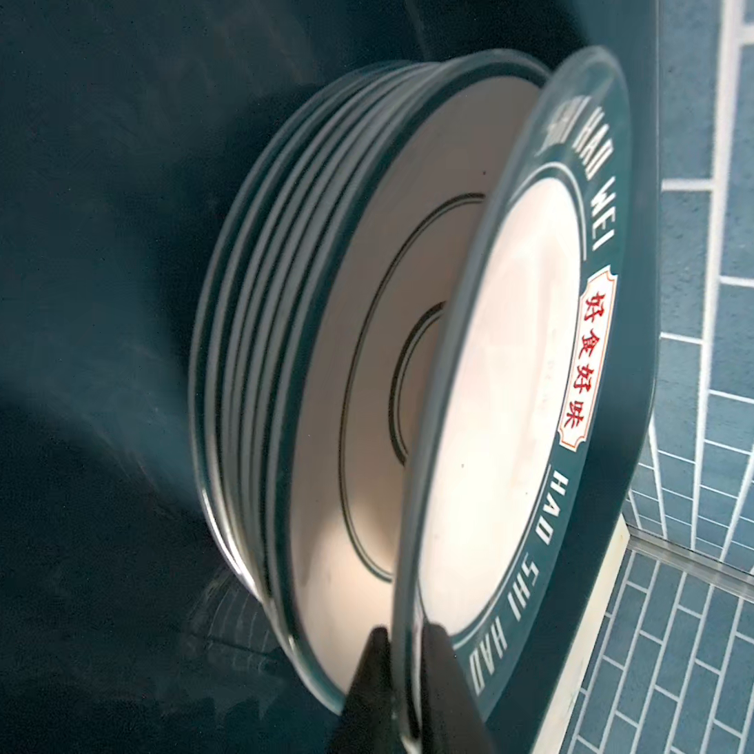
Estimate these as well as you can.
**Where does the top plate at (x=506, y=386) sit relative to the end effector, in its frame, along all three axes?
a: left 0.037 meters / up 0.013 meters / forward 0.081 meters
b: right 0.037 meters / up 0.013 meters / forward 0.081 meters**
b: right 0.037 meters / up 0.013 meters / forward 0.081 meters

